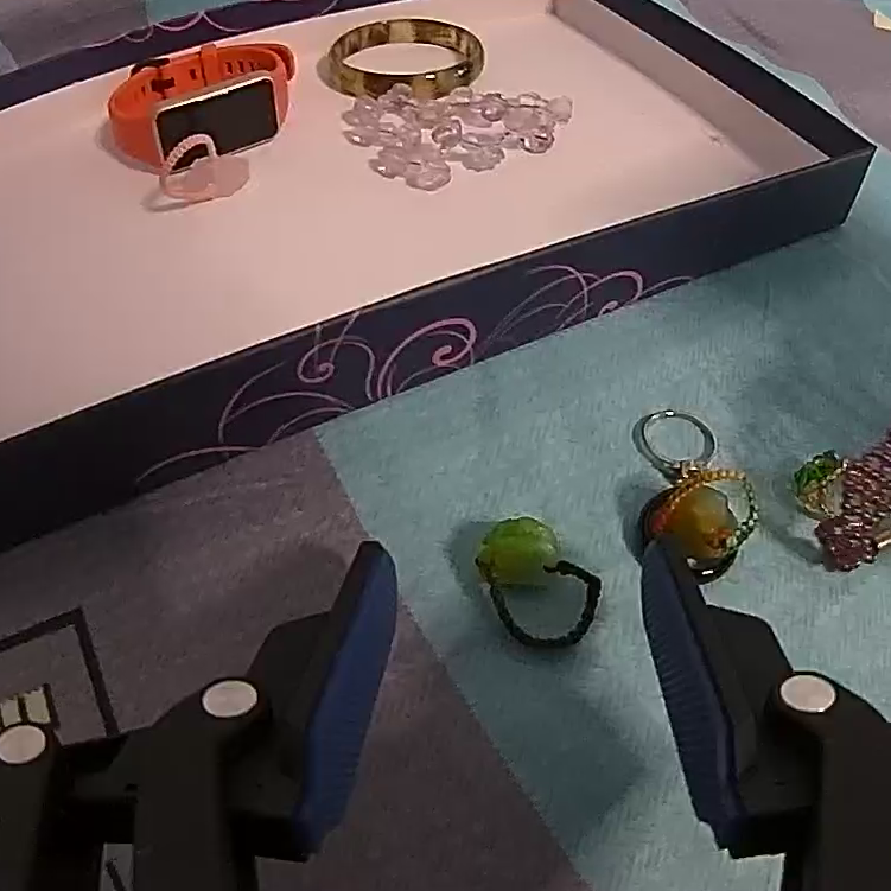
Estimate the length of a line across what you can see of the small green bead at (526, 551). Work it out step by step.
Actual span ≈ 1.5 cm
Endpoints: (478, 551), (559, 551)
Span in the image = 559 − 478 = 81 px
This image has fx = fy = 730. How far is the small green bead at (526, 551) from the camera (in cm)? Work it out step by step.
Distance = focal length × actual span / span in the image = 730 × 1.5 / 81 = 13.5 cm
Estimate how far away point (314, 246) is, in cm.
19.6
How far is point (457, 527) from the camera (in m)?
0.147
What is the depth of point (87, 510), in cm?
13.5
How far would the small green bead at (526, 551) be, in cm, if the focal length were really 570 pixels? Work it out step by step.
Distance = focal length × actual span / span in the image = 570 × 1.5 / 81 = 10.6 cm
